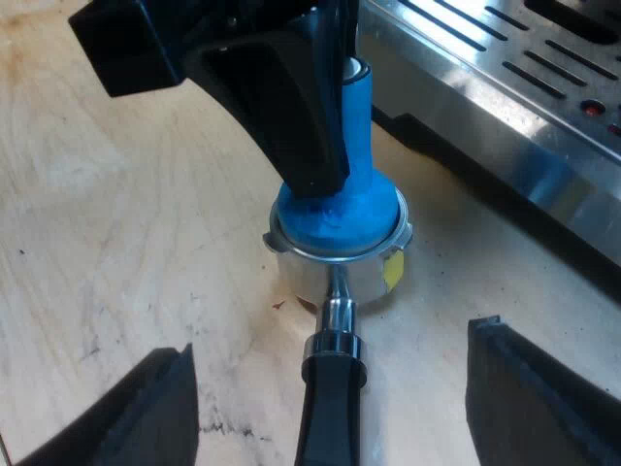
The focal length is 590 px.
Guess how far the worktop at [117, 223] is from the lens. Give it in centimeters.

30.9

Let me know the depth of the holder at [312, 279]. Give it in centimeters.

24.4

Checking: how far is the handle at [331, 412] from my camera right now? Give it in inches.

8.3

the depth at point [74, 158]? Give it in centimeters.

34.2

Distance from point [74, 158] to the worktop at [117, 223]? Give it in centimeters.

6.2

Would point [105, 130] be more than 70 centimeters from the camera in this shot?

nope

